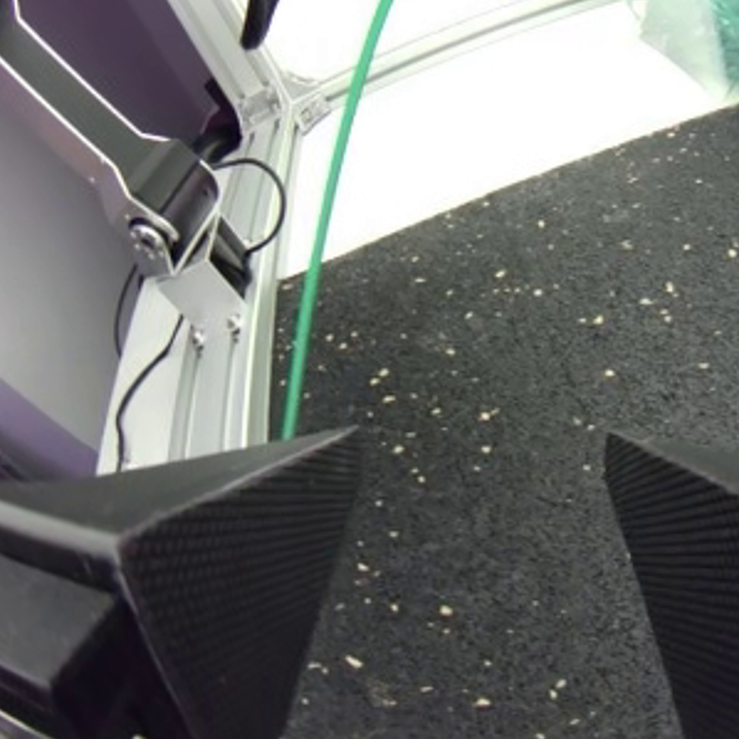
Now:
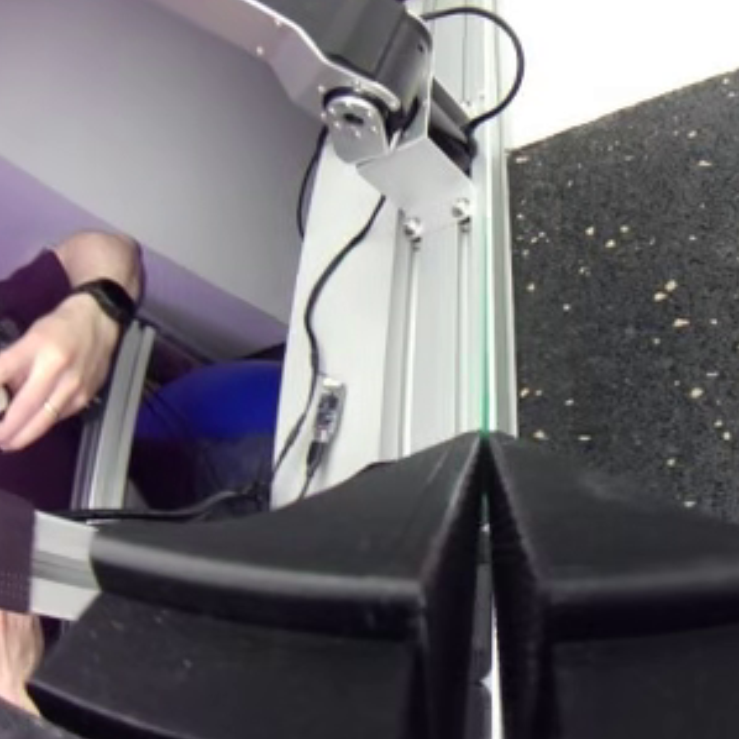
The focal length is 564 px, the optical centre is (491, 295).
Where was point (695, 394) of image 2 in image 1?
[398, 450]
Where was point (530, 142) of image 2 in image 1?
[295, 273]
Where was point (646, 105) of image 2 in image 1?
[385, 239]
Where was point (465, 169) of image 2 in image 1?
[240, 291]
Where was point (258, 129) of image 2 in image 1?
[97, 273]
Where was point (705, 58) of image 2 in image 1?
[439, 200]
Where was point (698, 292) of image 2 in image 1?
[403, 375]
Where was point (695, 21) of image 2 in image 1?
[438, 171]
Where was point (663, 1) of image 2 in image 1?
[418, 156]
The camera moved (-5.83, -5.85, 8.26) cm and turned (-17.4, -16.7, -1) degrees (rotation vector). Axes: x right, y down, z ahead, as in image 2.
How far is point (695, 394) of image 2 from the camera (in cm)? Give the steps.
Match in image 1: (398, 450)
Lens distortion: too large to triangulate
Depth by eye ≈ 26.1 cm
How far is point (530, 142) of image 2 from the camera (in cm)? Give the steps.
Match in image 1: (295, 273)
Lens distortion: too large to triangulate
Depth by eye ≈ 39.7 cm
